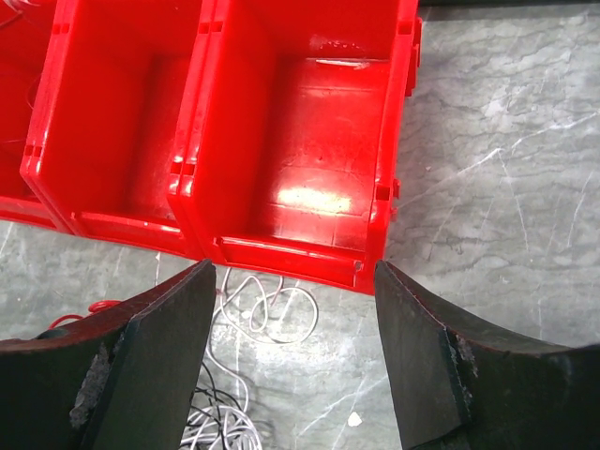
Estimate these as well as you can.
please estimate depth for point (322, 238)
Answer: 26.9 cm or so.
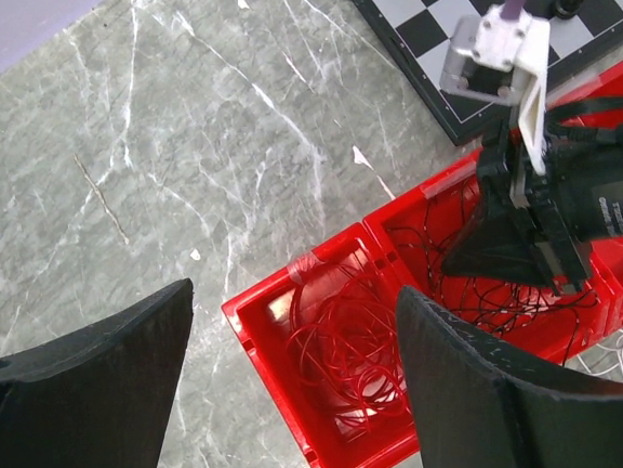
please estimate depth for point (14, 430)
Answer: 6.0 cm or so.
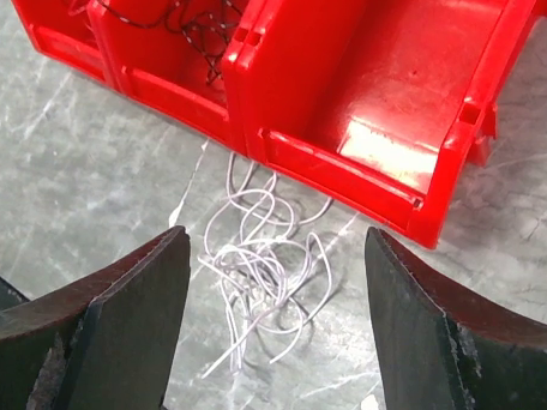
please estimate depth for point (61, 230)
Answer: 39.3 cm or so.
